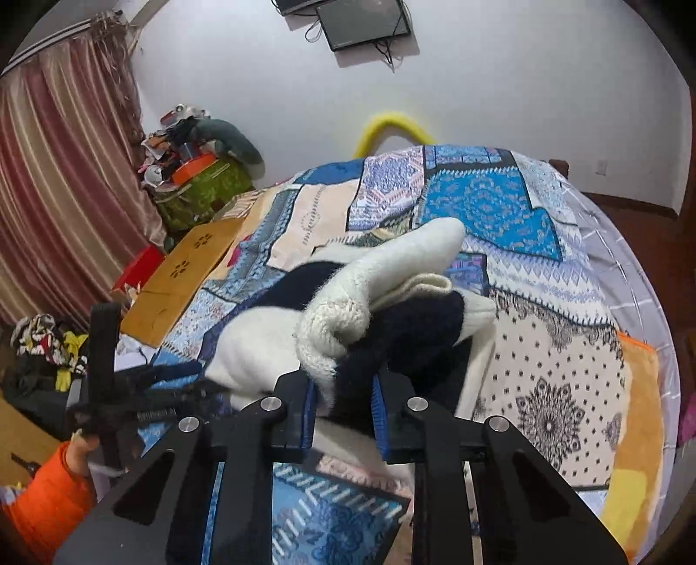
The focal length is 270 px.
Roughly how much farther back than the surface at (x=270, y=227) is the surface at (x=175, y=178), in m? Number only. 0.63
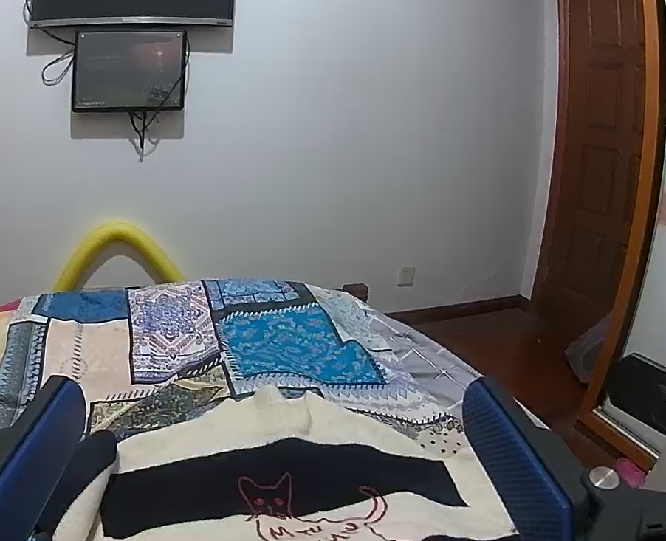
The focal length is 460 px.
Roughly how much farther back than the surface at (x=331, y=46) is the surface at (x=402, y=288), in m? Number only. 0.52
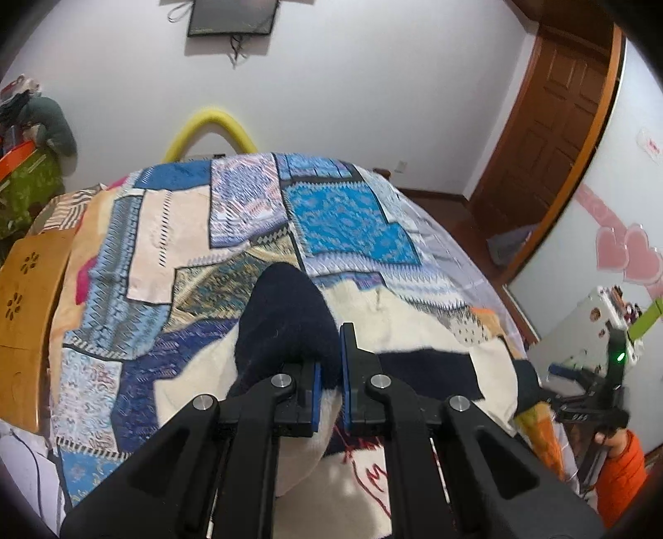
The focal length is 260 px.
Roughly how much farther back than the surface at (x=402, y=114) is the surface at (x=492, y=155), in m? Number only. 0.35
